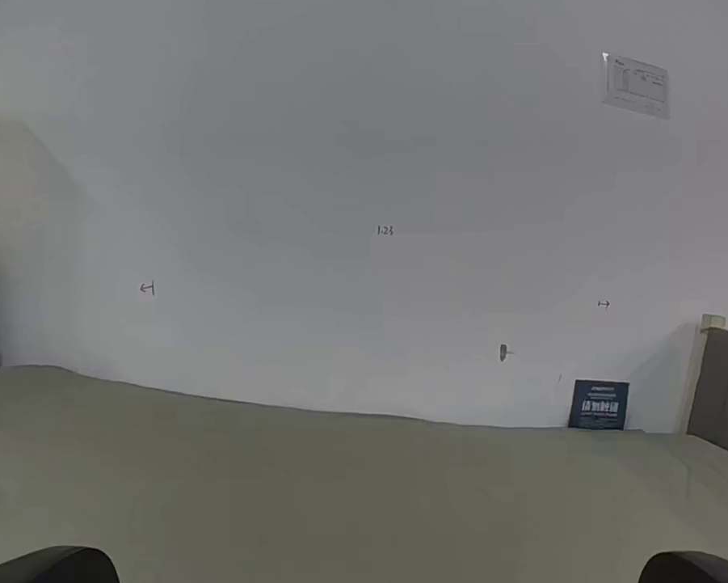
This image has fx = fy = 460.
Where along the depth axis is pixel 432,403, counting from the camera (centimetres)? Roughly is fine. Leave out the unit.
118
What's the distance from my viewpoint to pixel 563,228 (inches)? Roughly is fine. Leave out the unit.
44
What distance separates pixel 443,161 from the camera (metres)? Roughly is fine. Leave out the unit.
1.13
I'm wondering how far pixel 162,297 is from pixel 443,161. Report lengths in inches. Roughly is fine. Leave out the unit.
33
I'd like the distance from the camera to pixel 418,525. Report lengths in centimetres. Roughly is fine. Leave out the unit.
63
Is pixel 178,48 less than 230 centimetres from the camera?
yes
